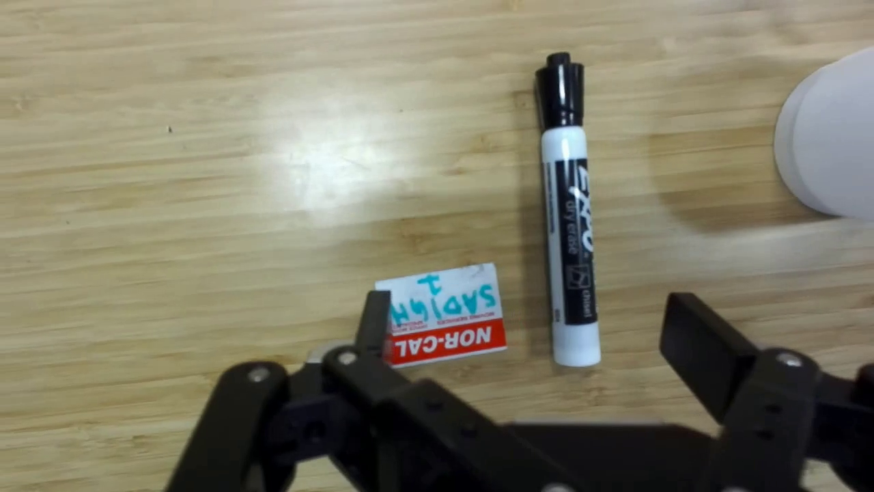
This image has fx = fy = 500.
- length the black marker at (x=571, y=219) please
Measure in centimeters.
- roughly 12.0 centimeters
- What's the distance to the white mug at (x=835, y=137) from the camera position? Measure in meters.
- roughly 0.178 meters
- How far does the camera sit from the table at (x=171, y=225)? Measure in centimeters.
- roughly 19.7 centimeters
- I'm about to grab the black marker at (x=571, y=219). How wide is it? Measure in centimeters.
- roughly 1.7 centimeters
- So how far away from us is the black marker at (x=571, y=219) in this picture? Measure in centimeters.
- roughly 19.0 centimeters
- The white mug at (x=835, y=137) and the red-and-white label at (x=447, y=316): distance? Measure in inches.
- roughly 6.1 inches
